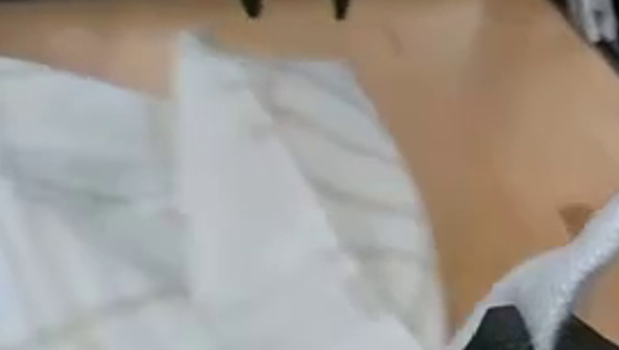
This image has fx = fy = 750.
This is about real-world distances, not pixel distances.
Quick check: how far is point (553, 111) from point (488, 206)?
88mm
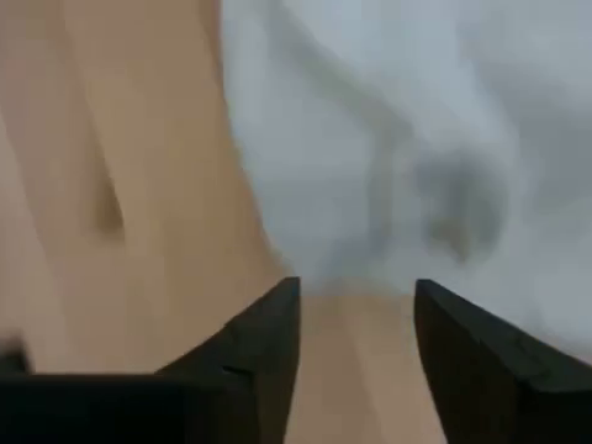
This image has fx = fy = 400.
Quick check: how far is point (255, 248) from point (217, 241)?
20mm
